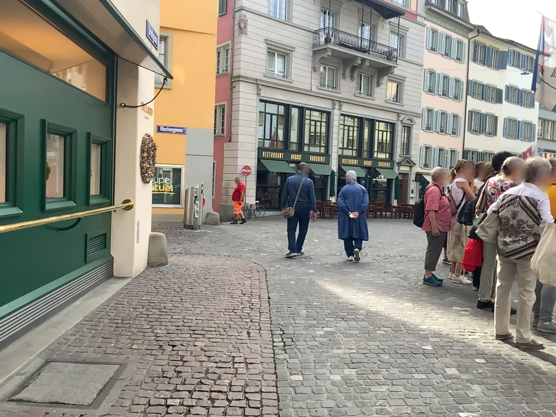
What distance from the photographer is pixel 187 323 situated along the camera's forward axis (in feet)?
15.7

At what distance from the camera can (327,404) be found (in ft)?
10.5

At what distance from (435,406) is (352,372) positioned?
702 millimetres

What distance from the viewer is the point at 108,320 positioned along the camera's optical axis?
4.75 meters

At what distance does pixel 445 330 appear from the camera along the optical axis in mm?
4665

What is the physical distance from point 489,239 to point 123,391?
3298mm

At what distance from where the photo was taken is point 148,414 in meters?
2.98

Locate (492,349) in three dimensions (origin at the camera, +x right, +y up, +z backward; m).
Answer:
(1.68, -1.11, -4.13)

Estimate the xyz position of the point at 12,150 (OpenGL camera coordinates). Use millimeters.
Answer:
(-2160, 469, -4248)

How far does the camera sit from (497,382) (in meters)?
3.51

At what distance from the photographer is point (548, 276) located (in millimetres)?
3659

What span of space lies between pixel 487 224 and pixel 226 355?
2502mm

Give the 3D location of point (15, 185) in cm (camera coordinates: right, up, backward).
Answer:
(-215, 19, -426)

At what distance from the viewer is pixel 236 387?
3417 mm

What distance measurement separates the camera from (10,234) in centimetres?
395

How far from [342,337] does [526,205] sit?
187 cm
